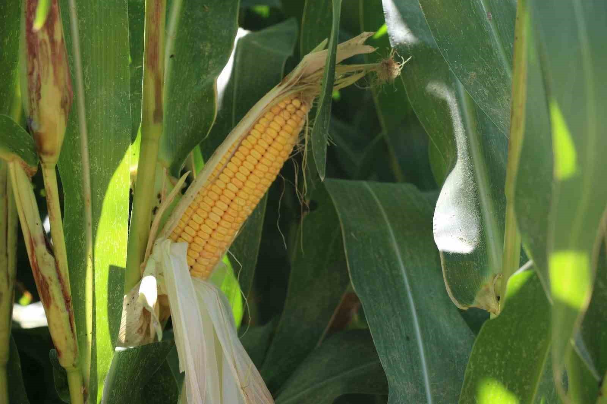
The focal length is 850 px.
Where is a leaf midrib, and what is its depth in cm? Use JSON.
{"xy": [409, 296], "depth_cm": 71.3}
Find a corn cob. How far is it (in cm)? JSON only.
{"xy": [255, 156], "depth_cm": 64.6}
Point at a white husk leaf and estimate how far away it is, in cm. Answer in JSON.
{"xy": [206, 336], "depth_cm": 63.2}
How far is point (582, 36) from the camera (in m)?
0.418
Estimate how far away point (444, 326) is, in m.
0.702
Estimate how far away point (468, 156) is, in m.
0.631
